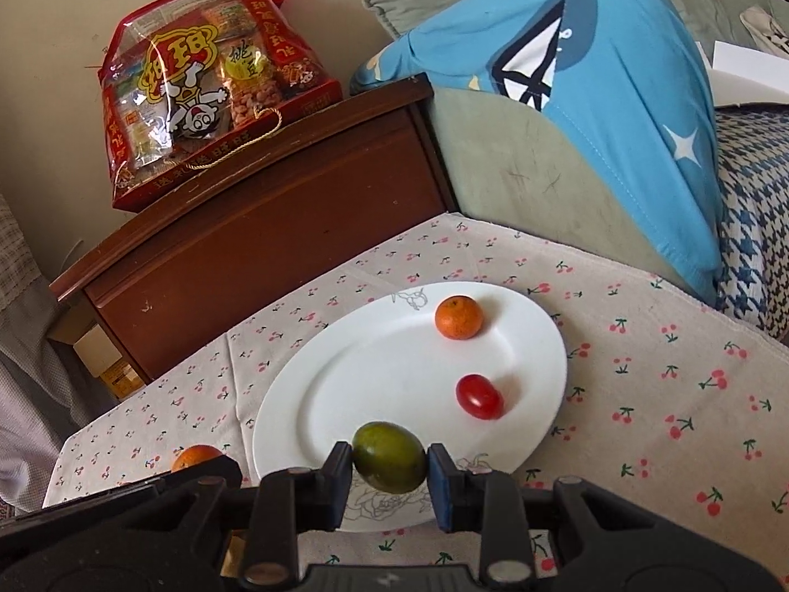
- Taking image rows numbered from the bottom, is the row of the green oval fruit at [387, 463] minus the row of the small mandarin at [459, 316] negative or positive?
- Negative.
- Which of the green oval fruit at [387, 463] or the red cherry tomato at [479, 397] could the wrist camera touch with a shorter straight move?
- The green oval fruit.
